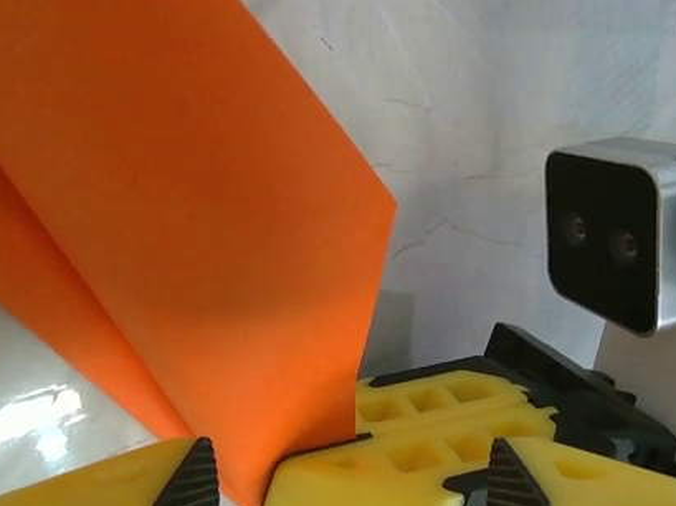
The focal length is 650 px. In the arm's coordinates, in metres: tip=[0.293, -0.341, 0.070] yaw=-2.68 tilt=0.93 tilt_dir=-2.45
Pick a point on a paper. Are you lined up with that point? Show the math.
Paper: at (126, 157)
Spot straight below the gripper: (151, 375)
Gap right in the picture ≈ -0.003 m
Gap up in the picture ≈ 0.042 m
Picture right, in the arm's axes = (cos(yaw), sin(yaw)) = (cos(-2.68), sin(-2.68)) = (-0.895, -0.445)
Picture up, in the arm's axes = (-sin(yaw), cos(yaw)) = (0.445, -0.895)
Move = gap right × picture right + gap up × picture up = -0.003 × (-0.895, -0.445) + 0.042 × (0.445, -0.895) = (0.021, -0.036) m
Goal = tip + move = (0.293, -0.341) + (0.021, -0.036) = (0.314, -0.377) m
Length of the move = √(0.021² + (-0.036)²) = 0.042 m
Lined up (within 0.02 m)? 0.042 ≥ 0.02, so no
